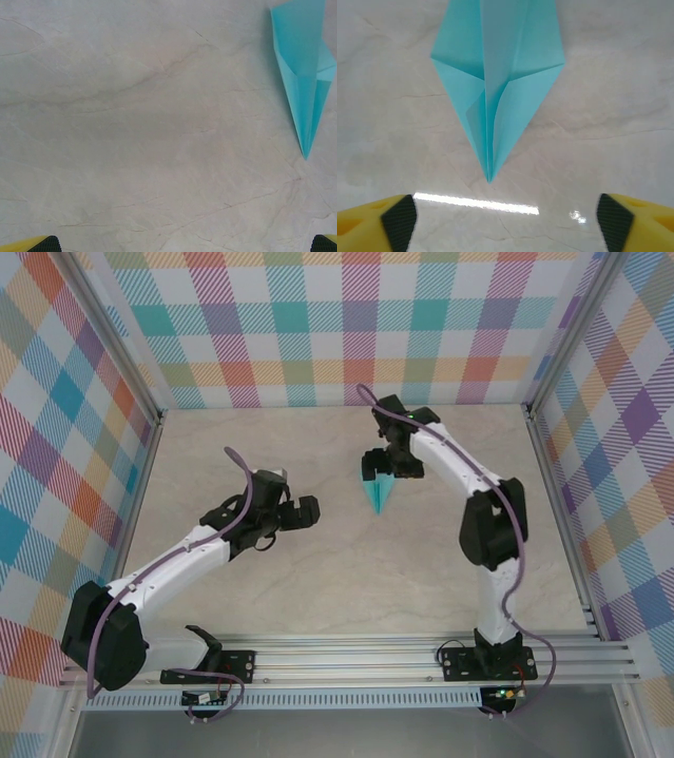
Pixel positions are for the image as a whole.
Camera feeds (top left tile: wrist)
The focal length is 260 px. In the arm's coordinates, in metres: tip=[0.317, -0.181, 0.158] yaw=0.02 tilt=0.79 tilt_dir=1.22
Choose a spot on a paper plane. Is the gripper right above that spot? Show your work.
Paper plane: pixel (307, 73)
Where the gripper would land: (127, 234)
Gap right in the picture: about 0.193 m
Gap up in the picture: about 0.176 m
Picture right, in the arm's axes = (cos(yaw), sin(yaw)) = (cos(0.02), sin(0.02)) = (1.000, 0.020)
Picture up, in the arm's axes = (-sin(yaw), cos(yaw)) = (-0.020, 1.000)
Move = gap right * picture right + gap up * picture up = 0.193 * (1.000, 0.020) + 0.176 * (-0.020, 1.000) = (0.189, 0.180) m
Goal = tip + move = (0.317, -0.181) + (0.189, 0.180) = (0.506, -0.001) m
Distance to move = sqrt(0.189^2 + 0.180^2) = 0.261 m
Lined up (within 0.02 m)? 0.261 >= 0.02, so no
